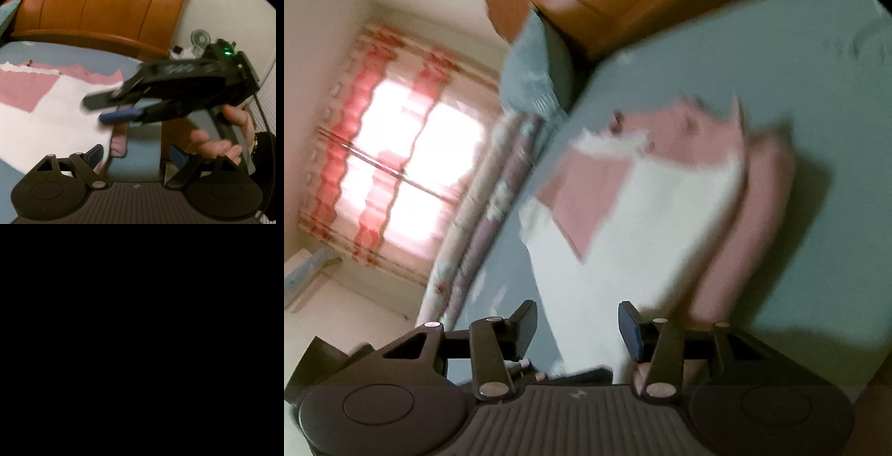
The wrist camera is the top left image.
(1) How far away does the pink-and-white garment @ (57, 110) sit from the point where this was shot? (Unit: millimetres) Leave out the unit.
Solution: 178
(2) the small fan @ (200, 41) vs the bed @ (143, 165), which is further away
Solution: small fan
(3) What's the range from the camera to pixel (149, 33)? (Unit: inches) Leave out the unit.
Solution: 15.9
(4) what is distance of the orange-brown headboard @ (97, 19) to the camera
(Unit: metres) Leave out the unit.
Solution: 0.375
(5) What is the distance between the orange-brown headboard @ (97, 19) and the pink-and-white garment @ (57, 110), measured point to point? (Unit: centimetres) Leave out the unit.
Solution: 41.8
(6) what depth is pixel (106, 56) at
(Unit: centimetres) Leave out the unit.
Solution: 42.2
